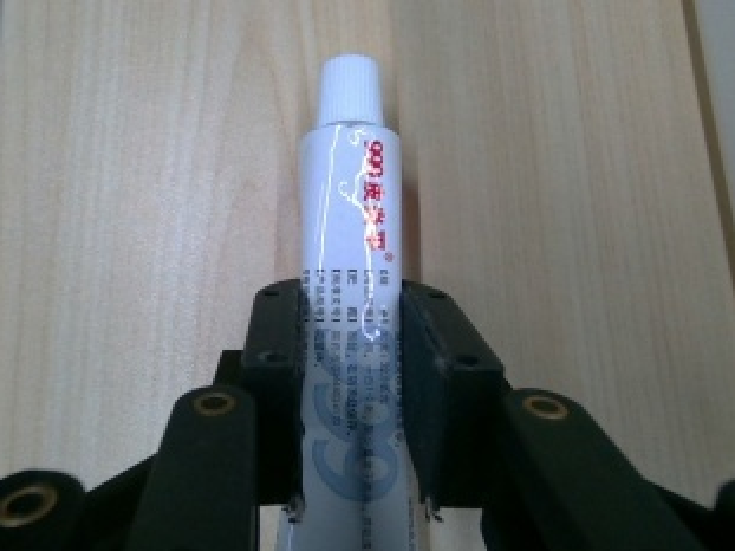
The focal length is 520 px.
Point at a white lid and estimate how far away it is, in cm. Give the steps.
Location: (350, 76)
Opposite edges: (320, 91), (379, 91)
Apparent span = 379 - 320 = 59 px
True span ≈ 1.1 cm
Distance from the camera = focal length * true span / apparent span = 520 * 1.1 / 59 = 9.7 cm
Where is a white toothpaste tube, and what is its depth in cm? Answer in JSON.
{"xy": [355, 528], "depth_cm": 7.5}
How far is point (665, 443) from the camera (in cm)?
10.7
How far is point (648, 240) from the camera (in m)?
0.115
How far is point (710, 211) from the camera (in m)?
0.116
